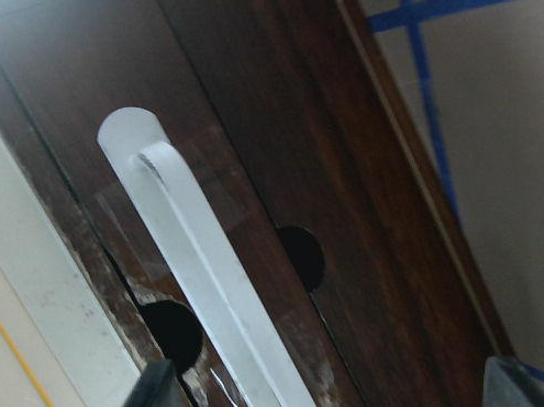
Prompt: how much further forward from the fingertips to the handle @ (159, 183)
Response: About 6.5 centimetres.

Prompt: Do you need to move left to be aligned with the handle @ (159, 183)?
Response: Yep

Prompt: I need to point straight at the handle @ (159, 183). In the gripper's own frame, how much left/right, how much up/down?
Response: Left 6.8 centimetres, up 4.8 centimetres.

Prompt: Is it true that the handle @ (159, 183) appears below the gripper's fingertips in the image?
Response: Nope.

